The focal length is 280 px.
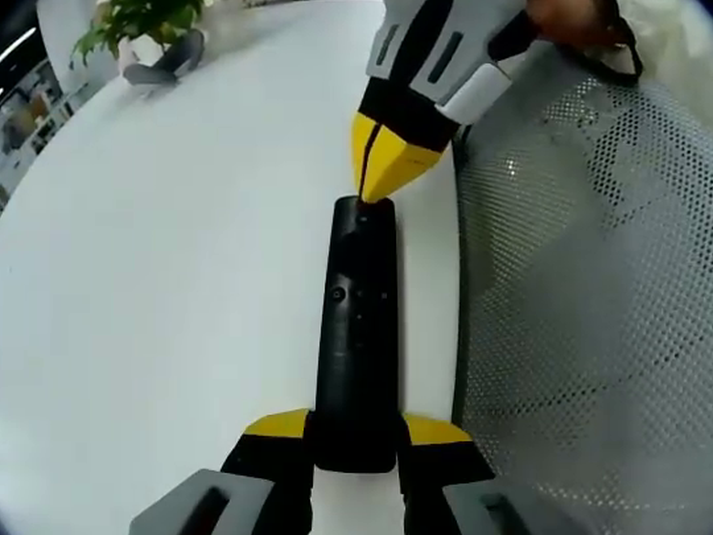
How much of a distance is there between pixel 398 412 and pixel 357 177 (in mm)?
123

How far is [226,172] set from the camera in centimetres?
20.6

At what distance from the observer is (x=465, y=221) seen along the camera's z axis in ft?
0.626

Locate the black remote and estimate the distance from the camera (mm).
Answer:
(355, 317), 124 mm

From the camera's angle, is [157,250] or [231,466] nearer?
[231,466]

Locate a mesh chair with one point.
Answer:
(611, 304)

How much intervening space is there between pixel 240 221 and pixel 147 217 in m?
0.100

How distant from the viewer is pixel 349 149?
215mm

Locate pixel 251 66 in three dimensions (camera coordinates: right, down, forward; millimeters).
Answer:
(-167, -318, 334)

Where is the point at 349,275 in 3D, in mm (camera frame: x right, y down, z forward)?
(-3, 4, 133)

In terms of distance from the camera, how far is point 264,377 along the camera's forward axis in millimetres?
132

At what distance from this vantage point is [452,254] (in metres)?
0.166

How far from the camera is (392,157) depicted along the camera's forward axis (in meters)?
0.121

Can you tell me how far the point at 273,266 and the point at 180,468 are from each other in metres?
0.138

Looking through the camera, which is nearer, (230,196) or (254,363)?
(254,363)

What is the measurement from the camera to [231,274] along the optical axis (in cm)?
16.1

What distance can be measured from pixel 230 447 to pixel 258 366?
0.160ft

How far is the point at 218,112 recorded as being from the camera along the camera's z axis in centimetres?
26.0

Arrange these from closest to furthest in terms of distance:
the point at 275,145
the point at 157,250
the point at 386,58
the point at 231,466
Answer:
the point at 231,466 → the point at 386,58 → the point at 157,250 → the point at 275,145
